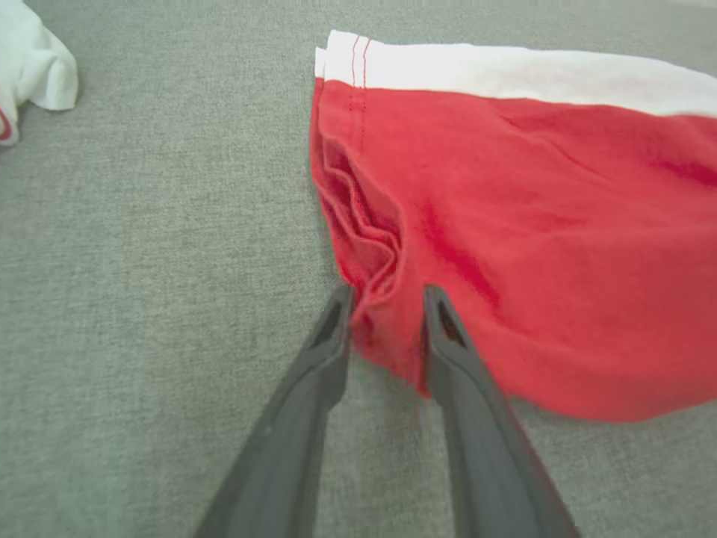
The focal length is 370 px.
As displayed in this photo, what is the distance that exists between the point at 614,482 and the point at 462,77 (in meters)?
0.158

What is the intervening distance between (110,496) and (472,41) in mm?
249

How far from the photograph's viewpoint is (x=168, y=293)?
0.374ft

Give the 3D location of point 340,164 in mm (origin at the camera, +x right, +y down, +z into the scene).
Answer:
(-7, -38, 134)

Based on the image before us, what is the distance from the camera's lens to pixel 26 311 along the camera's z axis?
0.359 ft

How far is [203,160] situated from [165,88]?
0.163 ft

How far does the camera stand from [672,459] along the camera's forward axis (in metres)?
0.106

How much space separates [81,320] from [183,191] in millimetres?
51

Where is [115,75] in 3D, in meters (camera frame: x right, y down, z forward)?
(-0.108, -0.086, 0.162)

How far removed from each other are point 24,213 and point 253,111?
0.288 feet

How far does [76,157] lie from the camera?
136mm

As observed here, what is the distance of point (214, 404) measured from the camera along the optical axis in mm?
102

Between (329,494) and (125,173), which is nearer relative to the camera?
(329,494)

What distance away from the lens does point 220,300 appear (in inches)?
4.49

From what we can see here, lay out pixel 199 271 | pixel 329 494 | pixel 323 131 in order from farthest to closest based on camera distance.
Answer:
pixel 323 131 > pixel 199 271 > pixel 329 494

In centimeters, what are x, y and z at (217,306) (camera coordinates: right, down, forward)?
(-4.2, 1.1, 11.3)

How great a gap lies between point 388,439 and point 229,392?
46 mm

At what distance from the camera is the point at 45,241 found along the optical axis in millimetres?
119

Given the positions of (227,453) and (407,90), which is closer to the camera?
(227,453)

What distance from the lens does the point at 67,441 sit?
9.7 centimetres

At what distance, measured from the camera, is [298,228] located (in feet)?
0.417

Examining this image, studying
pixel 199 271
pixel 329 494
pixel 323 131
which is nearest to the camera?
pixel 329 494

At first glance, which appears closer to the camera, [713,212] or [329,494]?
[329,494]
